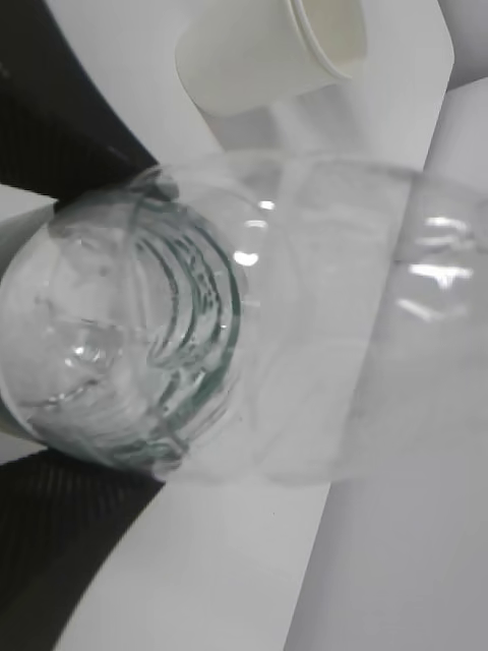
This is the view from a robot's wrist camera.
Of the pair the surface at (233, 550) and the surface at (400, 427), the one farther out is the surface at (400, 427).
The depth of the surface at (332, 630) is 32 cm.
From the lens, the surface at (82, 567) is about 8 cm away.
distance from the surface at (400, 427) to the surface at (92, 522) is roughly 35 cm
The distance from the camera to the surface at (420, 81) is 61 cm.
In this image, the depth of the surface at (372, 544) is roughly 34 cm.
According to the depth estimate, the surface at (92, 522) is 8 cm from the camera.
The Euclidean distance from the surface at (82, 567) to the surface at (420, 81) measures 67 cm.
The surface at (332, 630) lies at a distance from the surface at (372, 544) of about 6 cm.
